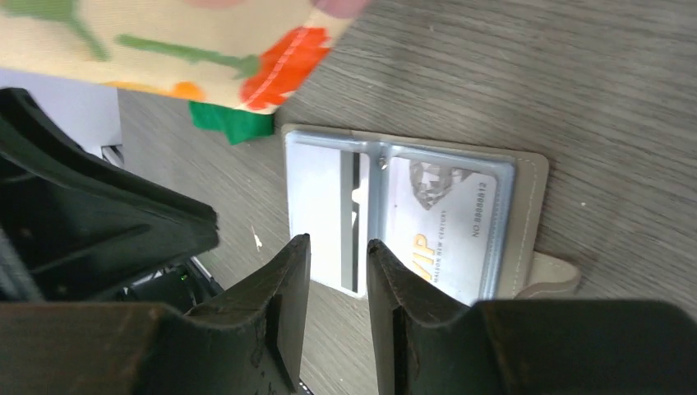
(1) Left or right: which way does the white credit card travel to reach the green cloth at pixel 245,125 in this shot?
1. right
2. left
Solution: 2. left
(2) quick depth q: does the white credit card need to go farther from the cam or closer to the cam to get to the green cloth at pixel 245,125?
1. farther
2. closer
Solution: 1. farther
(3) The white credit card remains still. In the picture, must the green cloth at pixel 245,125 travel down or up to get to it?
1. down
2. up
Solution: 1. down
